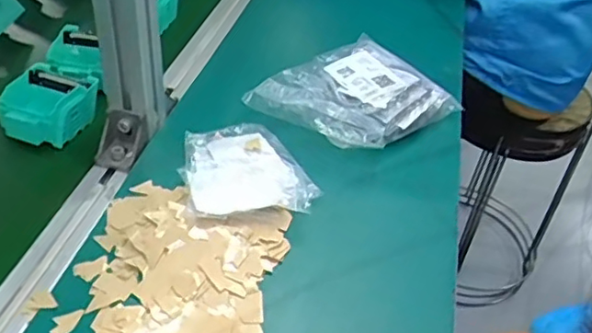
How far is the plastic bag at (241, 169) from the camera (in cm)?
56.0
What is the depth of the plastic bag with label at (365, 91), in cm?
64.3
